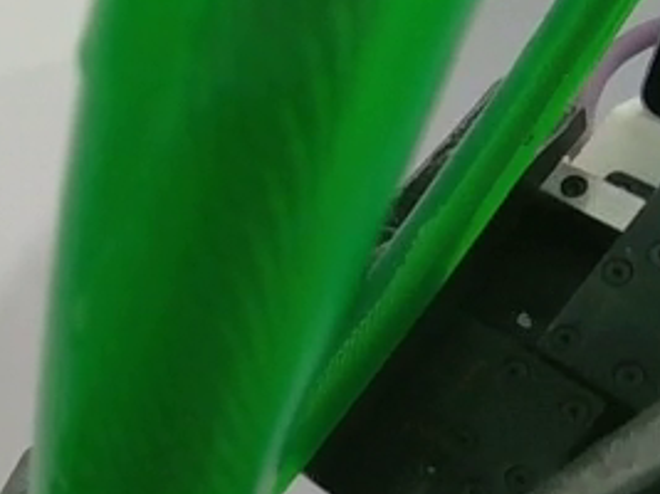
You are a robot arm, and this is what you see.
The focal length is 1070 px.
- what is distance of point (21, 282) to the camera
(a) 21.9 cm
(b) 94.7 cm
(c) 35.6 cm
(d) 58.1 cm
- b
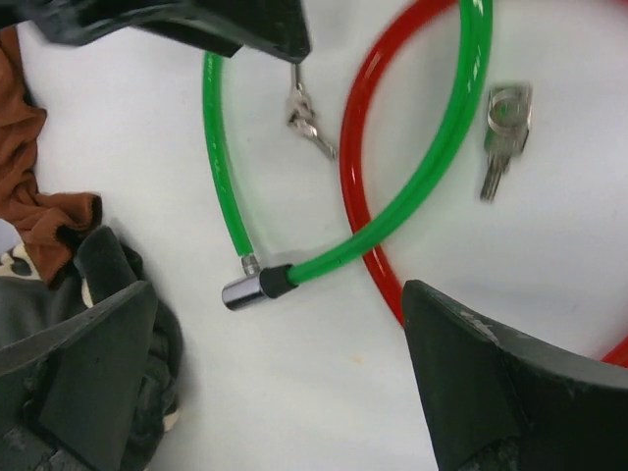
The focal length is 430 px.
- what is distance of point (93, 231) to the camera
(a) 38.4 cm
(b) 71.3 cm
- a
